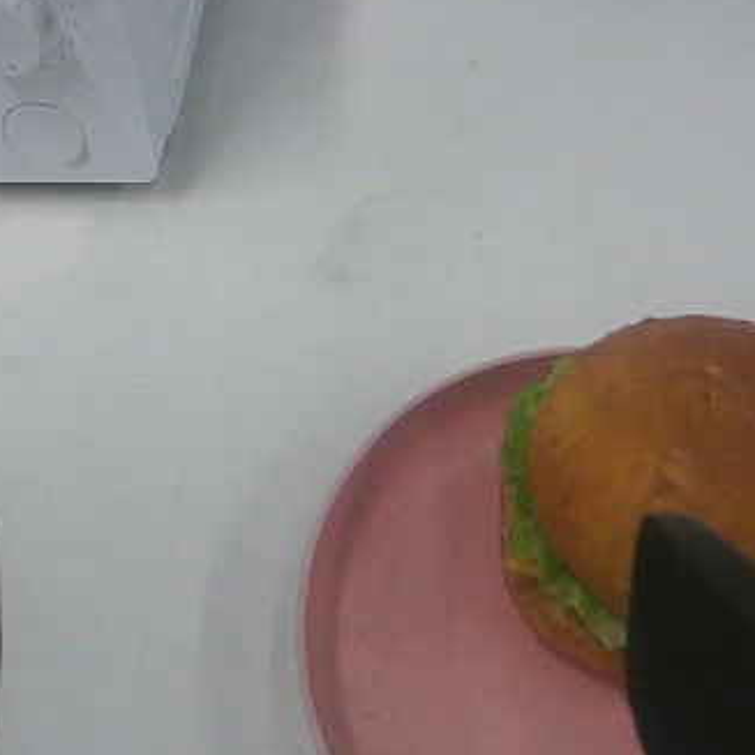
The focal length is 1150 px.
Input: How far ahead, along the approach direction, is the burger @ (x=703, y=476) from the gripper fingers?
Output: It's 7.0in.
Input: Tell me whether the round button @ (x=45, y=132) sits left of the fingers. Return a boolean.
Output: true
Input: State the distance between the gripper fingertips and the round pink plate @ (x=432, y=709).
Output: Around 10.6in, I'd say.
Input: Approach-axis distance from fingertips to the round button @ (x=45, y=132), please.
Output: Estimated 15.7in.
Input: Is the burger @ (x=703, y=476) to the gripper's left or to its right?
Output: Hmm, right.
